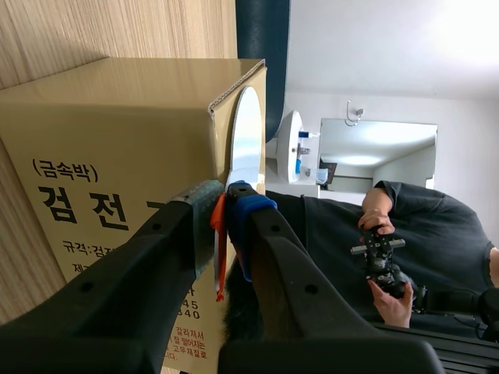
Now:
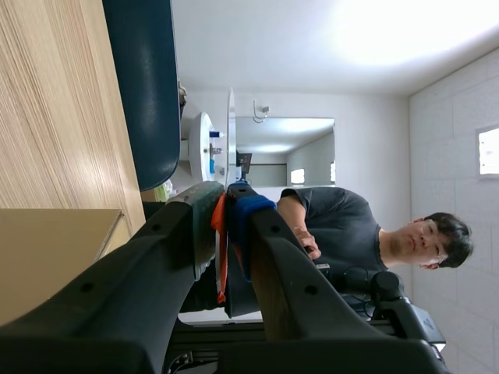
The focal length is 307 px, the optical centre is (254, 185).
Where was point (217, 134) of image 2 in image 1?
[306, 134]
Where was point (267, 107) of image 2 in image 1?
[361, 110]
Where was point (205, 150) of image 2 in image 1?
[293, 150]
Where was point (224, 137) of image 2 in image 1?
[313, 138]
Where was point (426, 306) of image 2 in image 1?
out of view
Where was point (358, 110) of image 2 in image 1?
[468, 116]
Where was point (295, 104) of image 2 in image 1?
[392, 107]
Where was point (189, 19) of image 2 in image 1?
[291, 14]
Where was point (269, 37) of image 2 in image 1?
[372, 32]
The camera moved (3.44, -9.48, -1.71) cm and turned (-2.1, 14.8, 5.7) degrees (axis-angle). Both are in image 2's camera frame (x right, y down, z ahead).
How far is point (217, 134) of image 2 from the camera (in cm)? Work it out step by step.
Same point in image 1: (306, 134)
Lens distortion: small
Corrected for the turn = (306, 134) rotated by (2.1, -14.8, -5.7) degrees = (220, 122)
Parallax in y = 122 − 134 = -12 px
Pixels from centre = 122 − 185 = -63 px
Depth = (focal length × move down − pixels from centre × move ahead) / parallax = (307 × (-9.48) − (-63) × (-1.71)) / (-12) = (-2910.36 − 107.73) / (-12) = -3018.09 / (-12) = 251.5 cm
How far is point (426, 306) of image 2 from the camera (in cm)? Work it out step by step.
Same point in image 1: out of view, so can't triangulate
Estimated depth ≈ 247.7 cm
